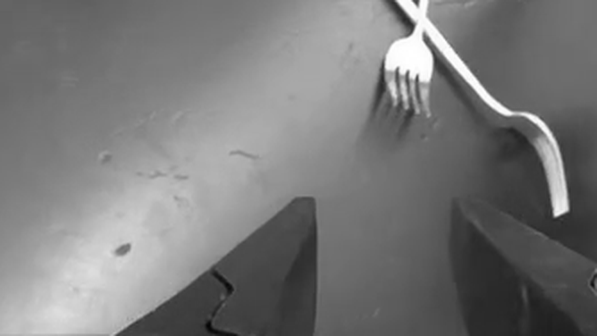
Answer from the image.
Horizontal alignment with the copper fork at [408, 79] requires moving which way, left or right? right
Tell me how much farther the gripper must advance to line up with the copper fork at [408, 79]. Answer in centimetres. about 21.5 centimeters
